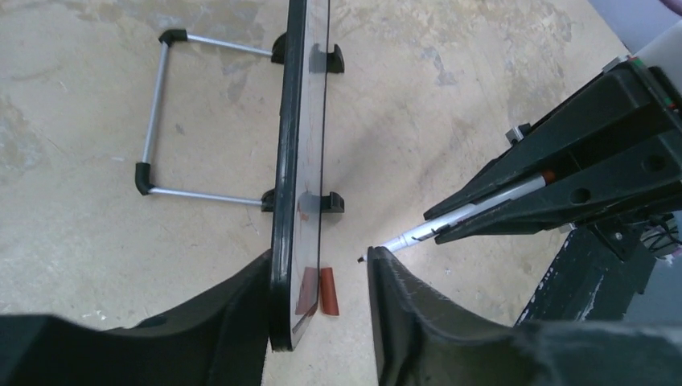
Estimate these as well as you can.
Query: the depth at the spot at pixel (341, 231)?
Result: 32.7 cm.
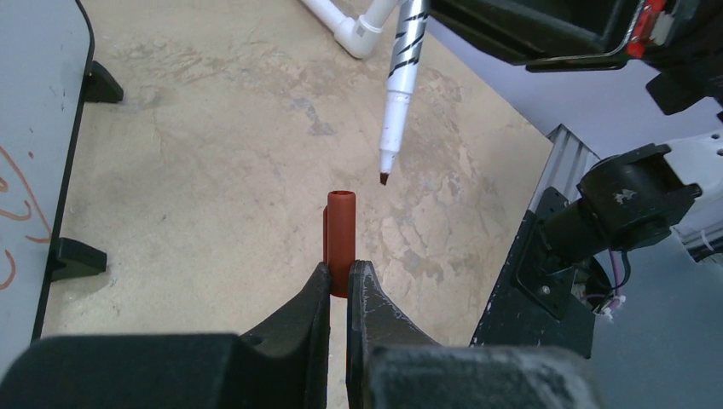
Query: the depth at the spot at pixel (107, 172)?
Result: 26.7 cm.
